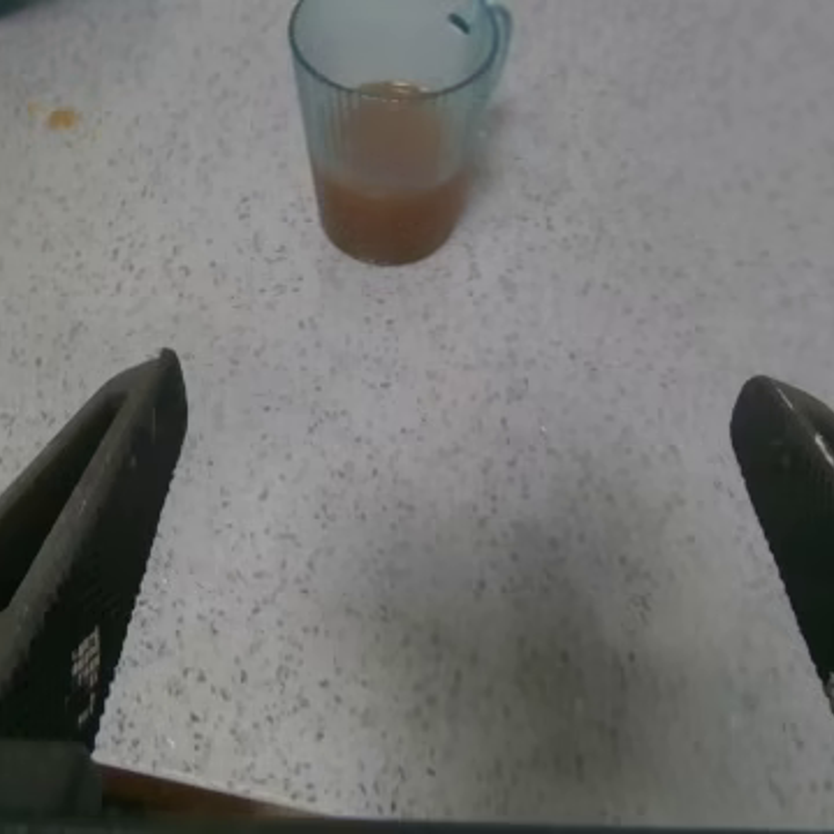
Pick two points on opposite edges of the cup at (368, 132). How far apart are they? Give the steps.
True size ≈ 7.5 cm
Edges: (304, 132), (480, 132)
Apparent size = 480 - 304 = 176 px
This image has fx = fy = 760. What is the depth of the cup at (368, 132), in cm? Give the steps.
Distance = focal length · true size / apparent size = 760 · 7.5 / 176 = 32.4 cm
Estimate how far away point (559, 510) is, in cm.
32.4
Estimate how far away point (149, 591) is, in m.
0.302
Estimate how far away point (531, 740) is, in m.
0.281
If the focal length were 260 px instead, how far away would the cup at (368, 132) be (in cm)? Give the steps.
Distance = focal length · true size / apparent size = 260 · 7.5 / 176 = 11.1 cm
